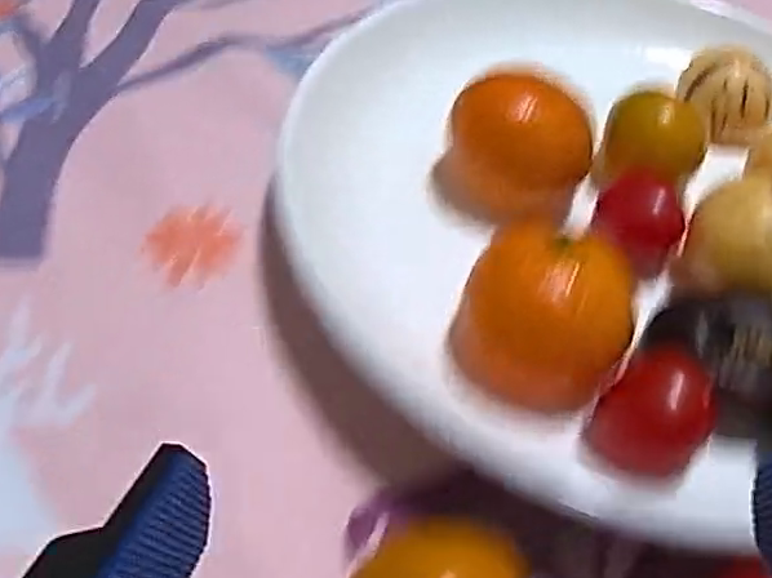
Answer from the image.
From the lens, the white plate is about 239 mm away.
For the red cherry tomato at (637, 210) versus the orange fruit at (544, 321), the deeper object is the red cherry tomato.
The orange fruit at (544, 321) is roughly 44 mm across.
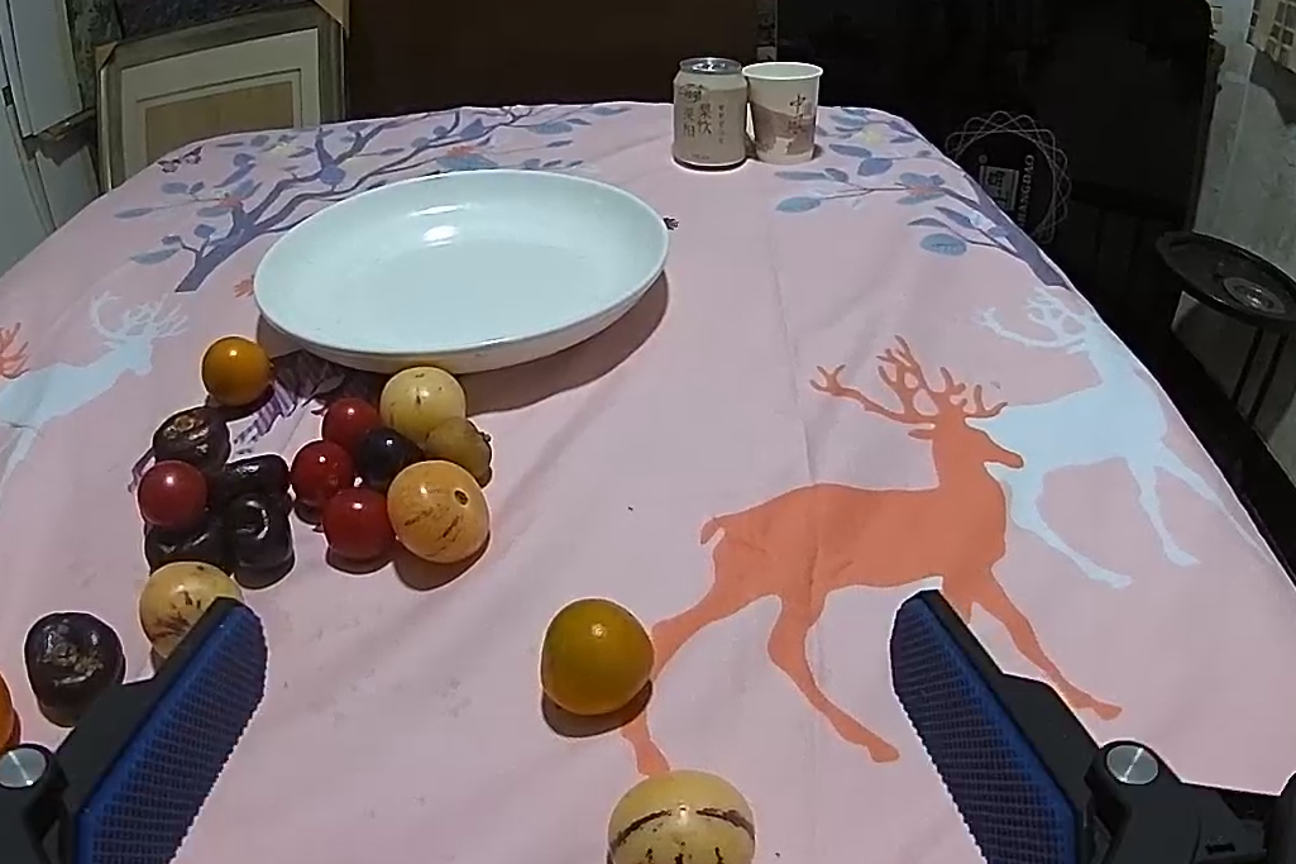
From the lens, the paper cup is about 630 mm away.
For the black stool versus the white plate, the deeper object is the black stool.
